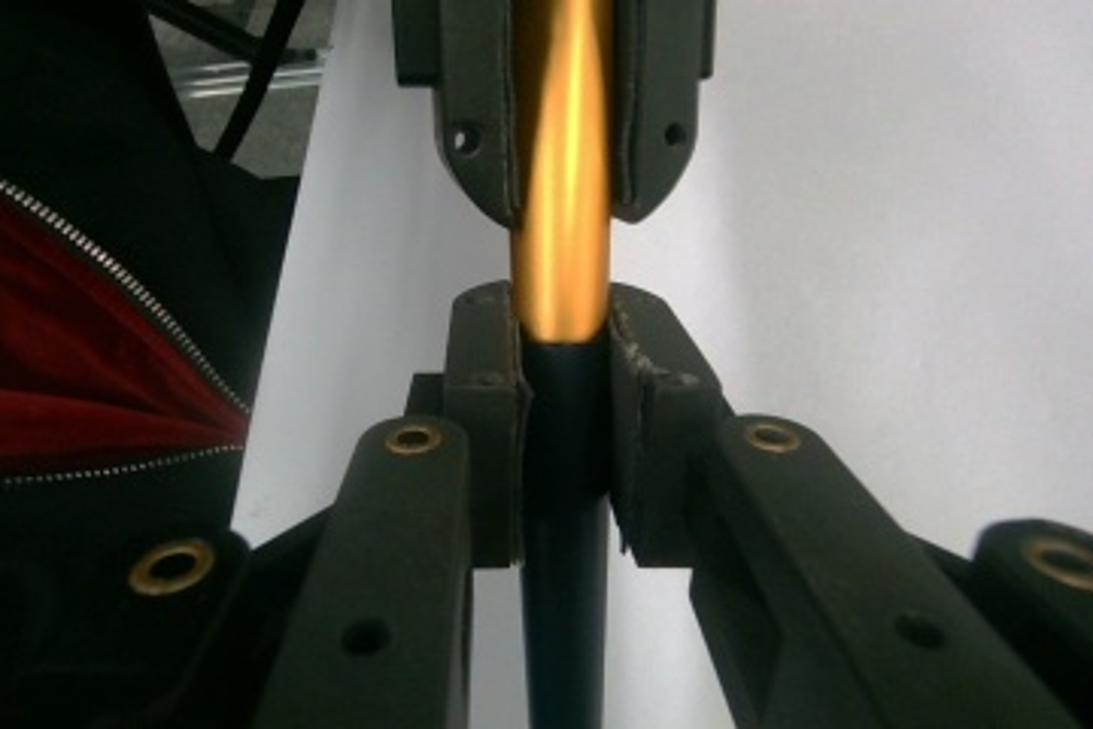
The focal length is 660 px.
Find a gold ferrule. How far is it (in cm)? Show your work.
Pixel: (557, 259)
Edges: (523, 171), (608, 171)
Apparent span = 608 - 523 = 85 px
Physical span ≈ 1.1 cm
Distance = focal length * physical span / apparent span = 660 * 1.1 / 85 = 8.5 cm
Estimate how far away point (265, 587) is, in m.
0.064
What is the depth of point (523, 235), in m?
0.089
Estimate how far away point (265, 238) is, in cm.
27.4
